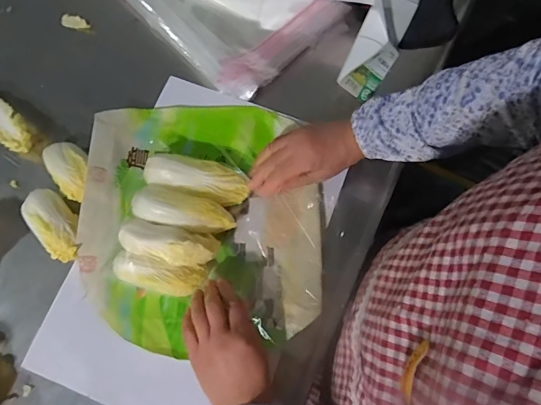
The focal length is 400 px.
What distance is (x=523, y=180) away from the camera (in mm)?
225

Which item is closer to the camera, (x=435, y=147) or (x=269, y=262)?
(x=435, y=147)

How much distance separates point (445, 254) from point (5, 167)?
57.3 centimetres

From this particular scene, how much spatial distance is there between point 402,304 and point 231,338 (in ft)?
0.635

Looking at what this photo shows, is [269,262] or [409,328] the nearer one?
[409,328]

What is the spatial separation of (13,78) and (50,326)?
367 millimetres

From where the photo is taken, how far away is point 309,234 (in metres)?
0.495

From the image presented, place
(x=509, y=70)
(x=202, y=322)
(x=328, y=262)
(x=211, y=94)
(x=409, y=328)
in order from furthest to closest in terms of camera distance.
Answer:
(x=211, y=94) → (x=328, y=262) → (x=202, y=322) → (x=509, y=70) → (x=409, y=328)

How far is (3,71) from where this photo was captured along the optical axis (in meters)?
0.593

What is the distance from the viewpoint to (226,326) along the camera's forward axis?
413mm

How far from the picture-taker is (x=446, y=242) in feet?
0.840

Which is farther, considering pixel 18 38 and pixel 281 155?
pixel 18 38

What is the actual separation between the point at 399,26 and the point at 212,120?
1.006ft

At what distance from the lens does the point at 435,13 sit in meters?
0.593

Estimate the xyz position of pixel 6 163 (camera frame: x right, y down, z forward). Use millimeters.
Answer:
(-368, -55, 557)

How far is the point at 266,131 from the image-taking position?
1.842 ft

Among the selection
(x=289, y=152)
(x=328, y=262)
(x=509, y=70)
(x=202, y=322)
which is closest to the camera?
(x=509, y=70)

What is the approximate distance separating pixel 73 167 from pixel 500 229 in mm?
488

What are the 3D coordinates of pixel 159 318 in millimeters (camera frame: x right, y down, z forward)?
(-141, 147, 504)

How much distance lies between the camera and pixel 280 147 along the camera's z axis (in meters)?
0.487

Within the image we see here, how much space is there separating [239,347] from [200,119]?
0.321m

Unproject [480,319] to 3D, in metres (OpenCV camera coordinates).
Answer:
(0.105, 0.059, 0.200)

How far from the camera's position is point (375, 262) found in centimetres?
45.7
